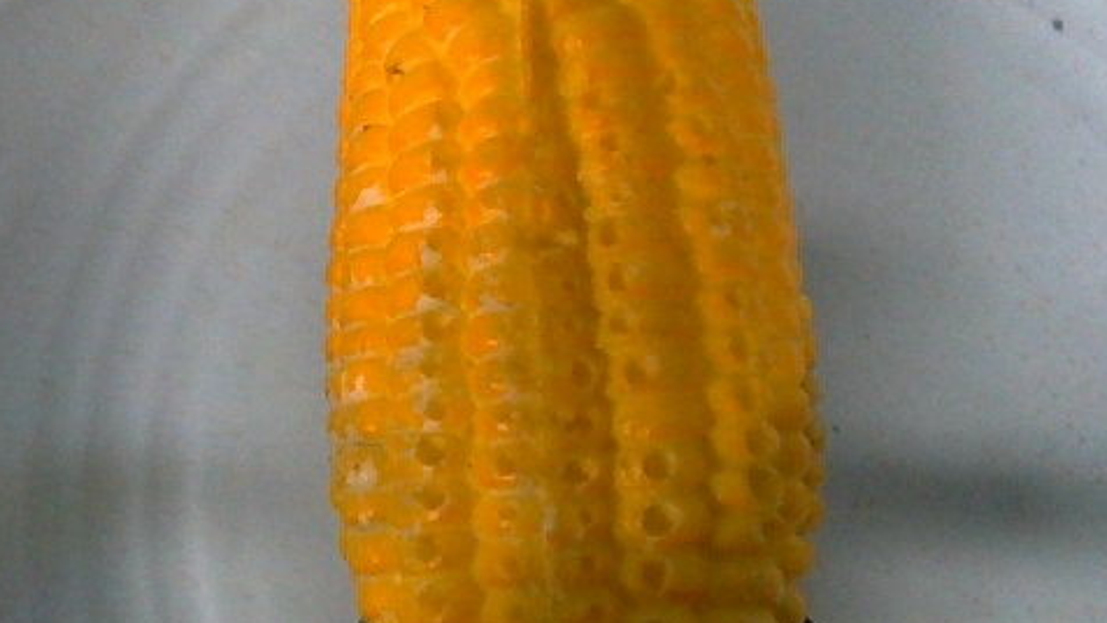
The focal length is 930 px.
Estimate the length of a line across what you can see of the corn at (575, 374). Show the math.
Real span ~ 4.2 cm
Endpoints: (329, 374), (812, 374)
Span in pixels = 812 - 329 = 483 px
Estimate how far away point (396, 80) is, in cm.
8.3
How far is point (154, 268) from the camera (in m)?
0.128
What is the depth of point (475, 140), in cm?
7.8
